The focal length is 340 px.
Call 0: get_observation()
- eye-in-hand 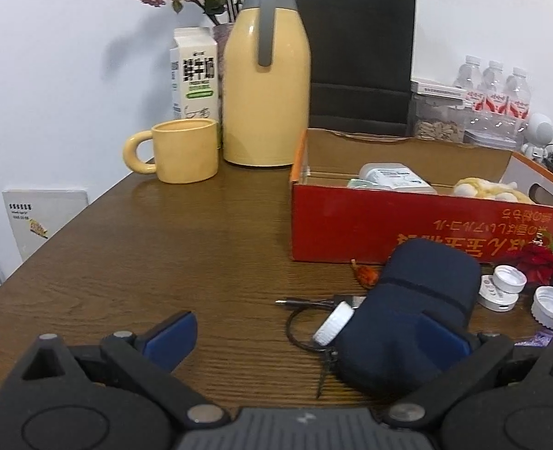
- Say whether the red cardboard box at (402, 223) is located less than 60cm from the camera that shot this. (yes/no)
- yes
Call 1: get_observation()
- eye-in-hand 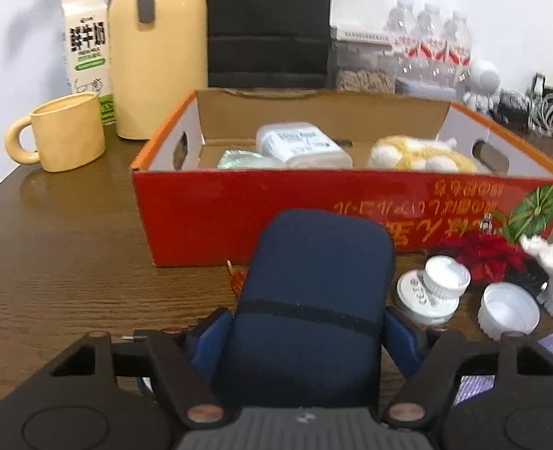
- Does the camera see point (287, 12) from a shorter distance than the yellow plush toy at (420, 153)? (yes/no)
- no
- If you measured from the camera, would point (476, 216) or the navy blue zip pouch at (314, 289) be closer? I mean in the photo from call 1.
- the navy blue zip pouch at (314, 289)
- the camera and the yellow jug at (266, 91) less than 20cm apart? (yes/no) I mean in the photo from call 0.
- no
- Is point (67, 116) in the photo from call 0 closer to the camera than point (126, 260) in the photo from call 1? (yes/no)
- no
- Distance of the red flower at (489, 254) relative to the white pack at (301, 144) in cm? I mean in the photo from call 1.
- approximately 17.9cm
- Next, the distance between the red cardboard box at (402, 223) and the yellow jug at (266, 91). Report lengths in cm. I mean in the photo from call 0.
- approximately 30.7cm
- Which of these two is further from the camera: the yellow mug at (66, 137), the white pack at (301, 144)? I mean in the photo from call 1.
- the yellow mug
